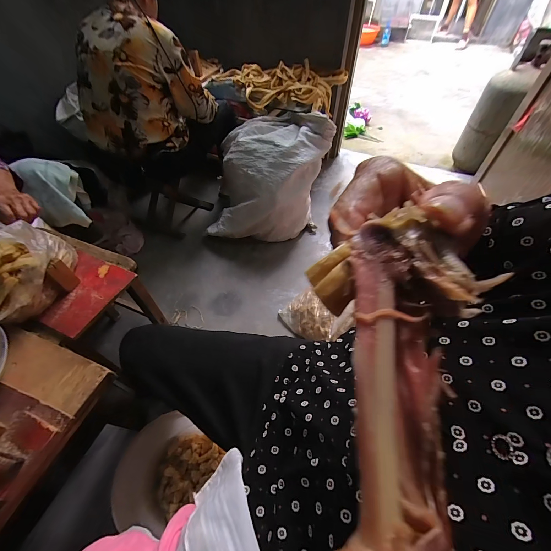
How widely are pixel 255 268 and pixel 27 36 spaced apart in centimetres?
131.0

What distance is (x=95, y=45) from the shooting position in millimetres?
791

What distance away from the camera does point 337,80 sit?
1279mm

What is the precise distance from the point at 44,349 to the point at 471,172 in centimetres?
210.5

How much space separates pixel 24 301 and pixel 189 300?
2.014 ft

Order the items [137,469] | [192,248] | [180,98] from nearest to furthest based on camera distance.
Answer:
[137,469] → [180,98] → [192,248]

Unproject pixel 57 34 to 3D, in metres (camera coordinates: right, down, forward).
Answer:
(-0.901, -0.996, 1.081)

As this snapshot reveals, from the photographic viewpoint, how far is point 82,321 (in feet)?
1.65

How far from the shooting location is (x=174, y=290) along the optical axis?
108.9 cm

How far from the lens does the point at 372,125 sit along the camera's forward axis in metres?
2.22

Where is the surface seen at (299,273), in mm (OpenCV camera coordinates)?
(106, -7, 1153)

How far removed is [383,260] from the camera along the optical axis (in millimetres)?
82

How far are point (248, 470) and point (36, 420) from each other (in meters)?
0.31

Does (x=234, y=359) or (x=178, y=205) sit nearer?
(x=234, y=359)

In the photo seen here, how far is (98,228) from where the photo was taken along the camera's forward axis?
3.697 ft

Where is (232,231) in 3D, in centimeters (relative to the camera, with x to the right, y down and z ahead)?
(-19.0, -19.6, 116.3)

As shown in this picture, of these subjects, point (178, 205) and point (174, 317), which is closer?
point (174, 317)

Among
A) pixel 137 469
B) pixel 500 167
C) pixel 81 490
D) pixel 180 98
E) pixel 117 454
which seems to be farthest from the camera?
pixel 500 167

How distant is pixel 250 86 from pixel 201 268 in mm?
841

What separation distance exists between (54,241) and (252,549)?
2.036ft

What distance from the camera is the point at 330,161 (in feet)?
5.76

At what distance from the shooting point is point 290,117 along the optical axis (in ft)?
3.73

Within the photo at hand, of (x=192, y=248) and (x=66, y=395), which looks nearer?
(x=66, y=395)
